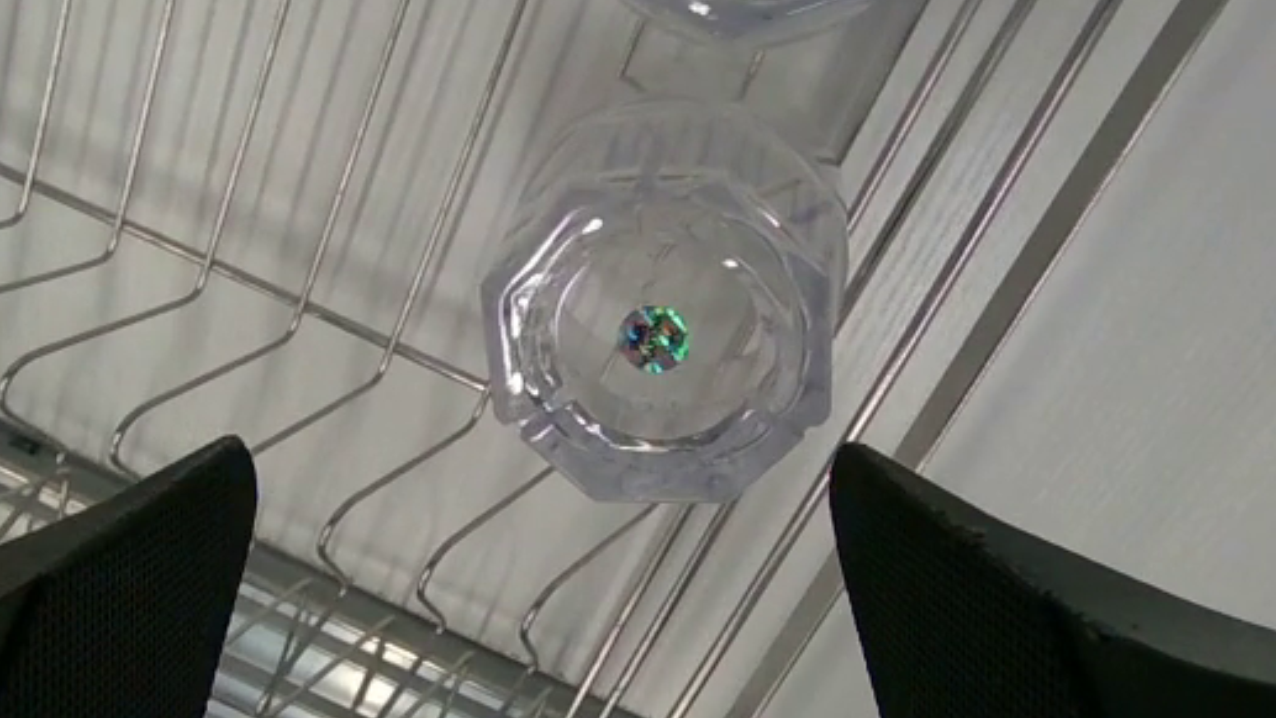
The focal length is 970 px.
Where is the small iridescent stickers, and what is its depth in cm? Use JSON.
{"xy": [652, 336], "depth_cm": 17.9}
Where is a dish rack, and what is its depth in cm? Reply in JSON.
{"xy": [58, 247], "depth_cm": 31.8}
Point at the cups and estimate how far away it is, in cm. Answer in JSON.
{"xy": [749, 173], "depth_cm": 17.4}
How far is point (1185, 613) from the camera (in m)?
0.084
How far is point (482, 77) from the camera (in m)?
0.275
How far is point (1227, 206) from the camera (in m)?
0.257
